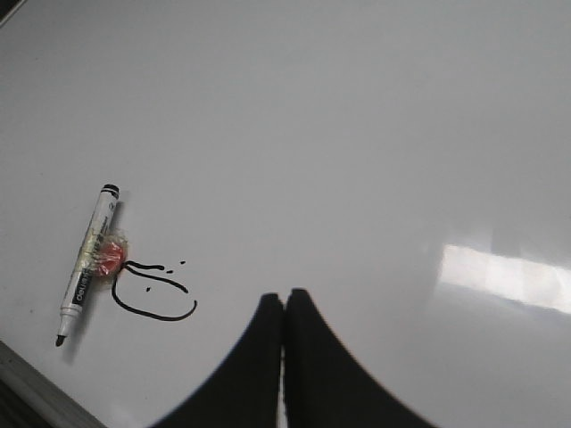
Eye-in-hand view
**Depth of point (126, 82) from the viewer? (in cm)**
Estimated at 49.1 centimeters.

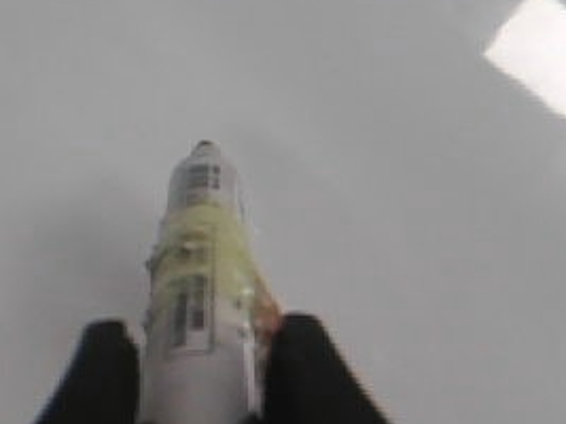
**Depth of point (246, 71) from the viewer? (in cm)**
Estimated at 27.6 centimeters.

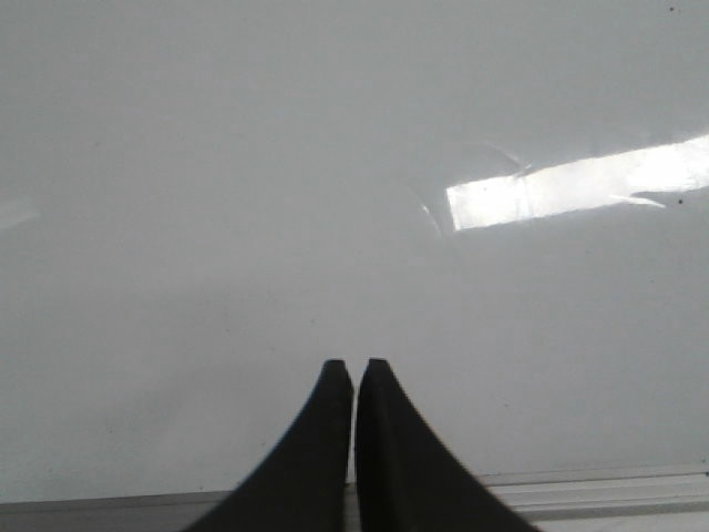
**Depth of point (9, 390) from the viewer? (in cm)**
Estimated at 18.6 centimeters.

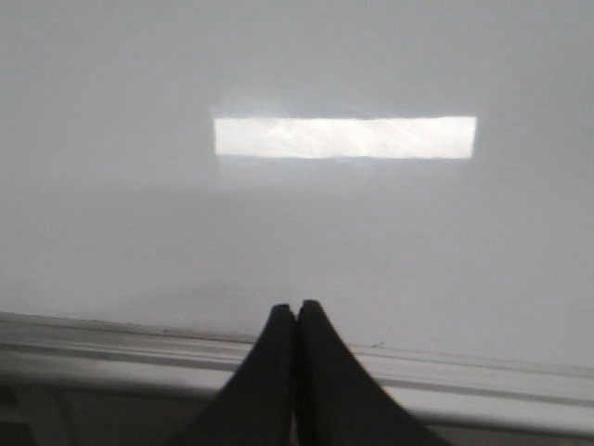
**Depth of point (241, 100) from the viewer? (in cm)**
Estimated at 18.2 centimeters.

